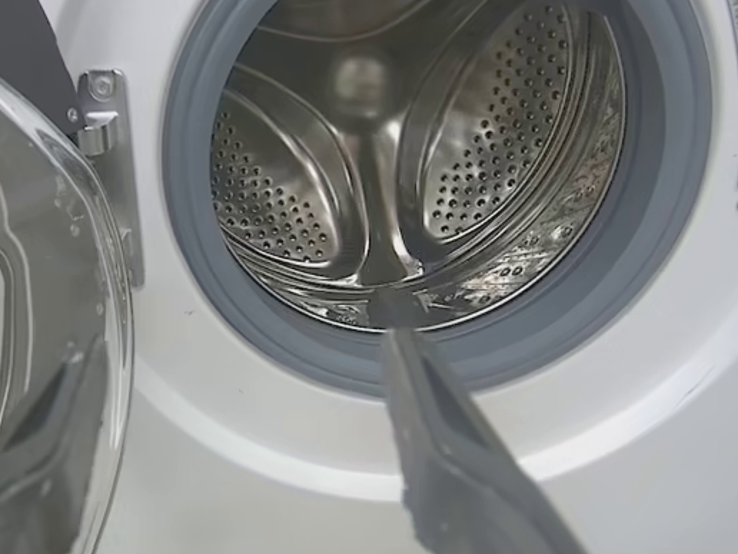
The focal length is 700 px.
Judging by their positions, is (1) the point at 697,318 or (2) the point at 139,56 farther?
(1) the point at 697,318

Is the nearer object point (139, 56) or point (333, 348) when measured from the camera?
point (139, 56)

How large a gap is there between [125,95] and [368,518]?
0.356 metres

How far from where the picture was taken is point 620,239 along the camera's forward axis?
506 millimetres

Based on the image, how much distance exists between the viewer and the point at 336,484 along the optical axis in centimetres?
53.3

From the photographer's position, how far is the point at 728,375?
0.520 meters

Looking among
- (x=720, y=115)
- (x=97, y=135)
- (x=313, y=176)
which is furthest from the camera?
(x=313, y=176)

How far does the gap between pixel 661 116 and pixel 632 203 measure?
0.196 feet

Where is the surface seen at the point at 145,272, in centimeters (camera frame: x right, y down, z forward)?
(-15.2, -0.3, 46.1)

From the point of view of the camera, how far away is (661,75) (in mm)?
453

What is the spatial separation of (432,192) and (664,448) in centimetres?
41.4

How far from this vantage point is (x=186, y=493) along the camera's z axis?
1.687 feet

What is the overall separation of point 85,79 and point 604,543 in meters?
0.511

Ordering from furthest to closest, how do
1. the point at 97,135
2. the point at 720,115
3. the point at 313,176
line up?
1. the point at 313,176
2. the point at 720,115
3. the point at 97,135

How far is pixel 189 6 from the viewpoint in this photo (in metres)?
0.405

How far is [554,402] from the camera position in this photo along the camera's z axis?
53.6 centimetres

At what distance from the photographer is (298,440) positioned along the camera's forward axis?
1.727ft

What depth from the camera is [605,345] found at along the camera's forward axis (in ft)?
1.719

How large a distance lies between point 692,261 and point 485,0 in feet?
1.349

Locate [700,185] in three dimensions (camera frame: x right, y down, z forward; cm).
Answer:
(20.9, -5.8, 48.9)

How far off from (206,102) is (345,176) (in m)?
0.415

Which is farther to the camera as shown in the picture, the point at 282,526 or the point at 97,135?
the point at 282,526

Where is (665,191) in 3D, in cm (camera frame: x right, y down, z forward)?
(18.7, -5.4, 48.4)
